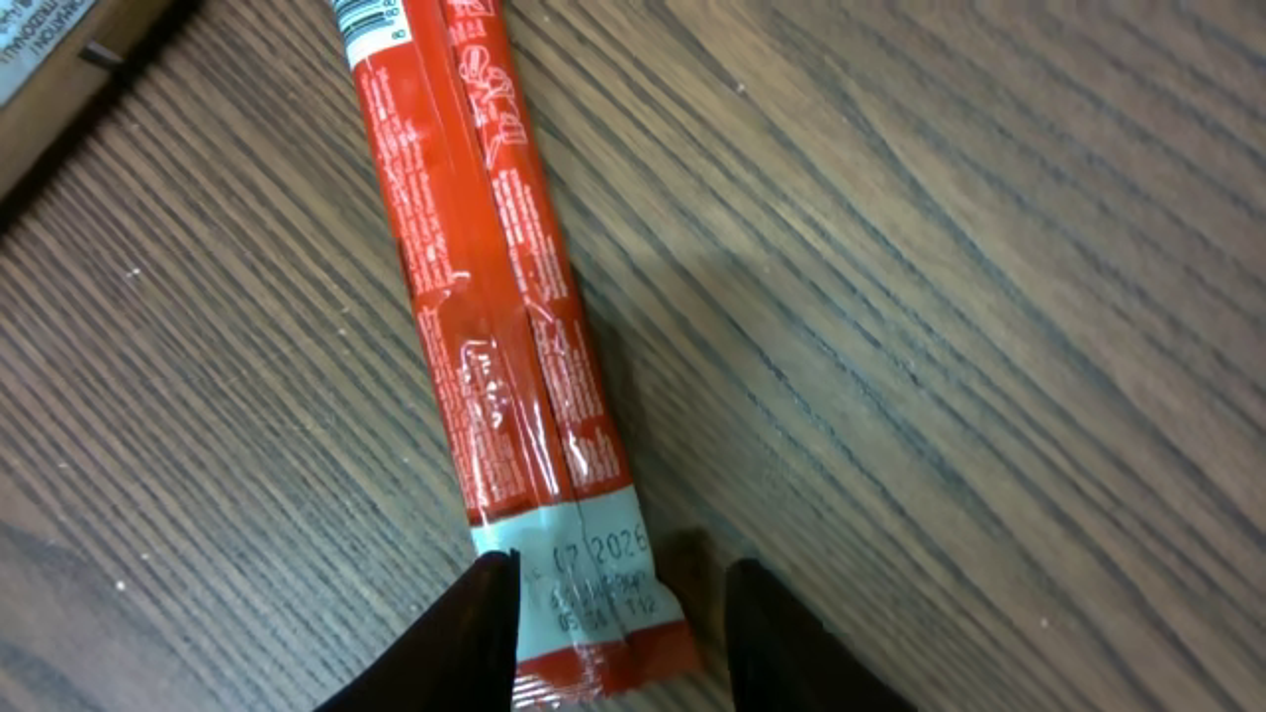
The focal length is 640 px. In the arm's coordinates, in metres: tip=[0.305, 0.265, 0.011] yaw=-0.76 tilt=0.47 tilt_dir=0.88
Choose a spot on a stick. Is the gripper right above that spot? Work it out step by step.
Stick: at (505, 337)
Going straight down, the gripper lands at: (629, 562)
Offset right in the image ≈ -0.021 m
Offset up in the image ≈ 0.038 m
Image right, in the arm's axes = (cos(yaw), sin(yaw)) = (cos(-0.76), sin(-0.76)) = (0.725, -0.689)
Image up, in the arm's axes = (-sin(yaw), cos(yaw)) = (0.689, 0.725)
Move = offset right × image right + offset up × image up = -0.021 × (0.725, -0.689) + 0.038 × (0.689, 0.725) = (0.011, 0.042) m
Target = tip + move = (0.305, 0.265) + (0.011, 0.042) = (0.316, 0.307) m
Length of the move = √(0.011² + 0.042²) = 0.043 m
Lined up (within 0.02 m)? 0.043 ≥ 0.02, so no
